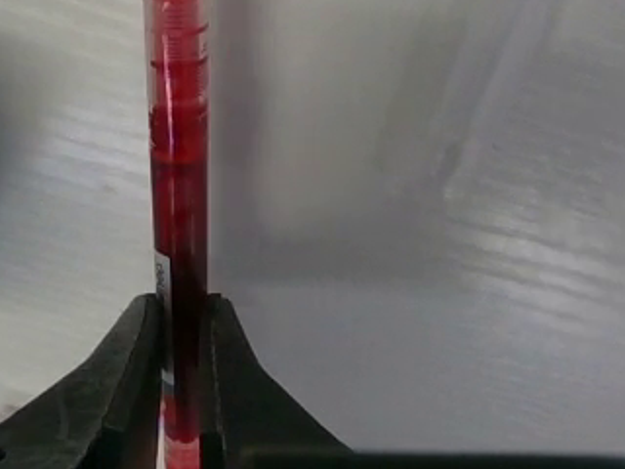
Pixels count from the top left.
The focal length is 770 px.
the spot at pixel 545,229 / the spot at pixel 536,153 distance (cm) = 1.6
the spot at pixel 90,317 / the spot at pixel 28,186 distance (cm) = 3.4
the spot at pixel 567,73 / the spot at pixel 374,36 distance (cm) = 3.4
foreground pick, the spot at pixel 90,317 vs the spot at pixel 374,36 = spot at pixel 374,36
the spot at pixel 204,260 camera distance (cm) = 13.7
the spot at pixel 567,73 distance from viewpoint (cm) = 13.7
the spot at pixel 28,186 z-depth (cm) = 15.0
